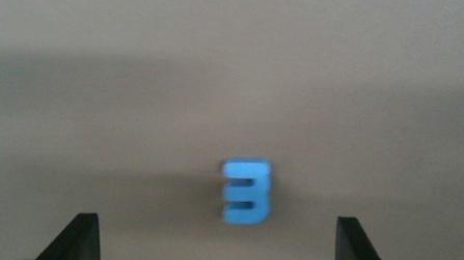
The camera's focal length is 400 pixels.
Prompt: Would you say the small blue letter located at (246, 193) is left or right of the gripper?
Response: Easy: right.

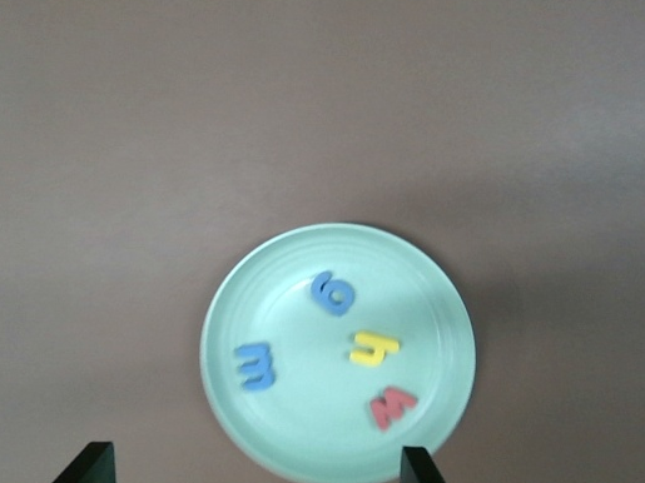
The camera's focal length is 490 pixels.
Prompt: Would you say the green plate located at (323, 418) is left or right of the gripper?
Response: Easy: right.

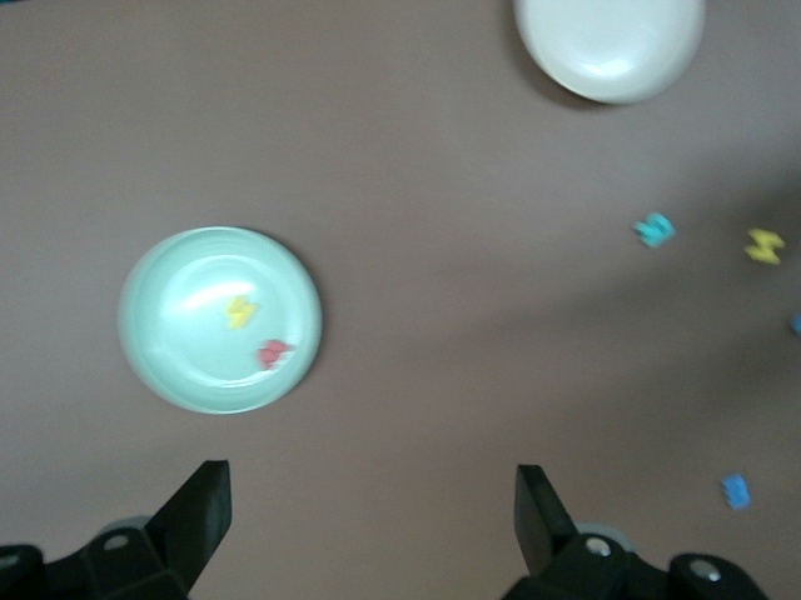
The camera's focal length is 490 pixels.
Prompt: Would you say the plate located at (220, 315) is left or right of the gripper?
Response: Easy: left.

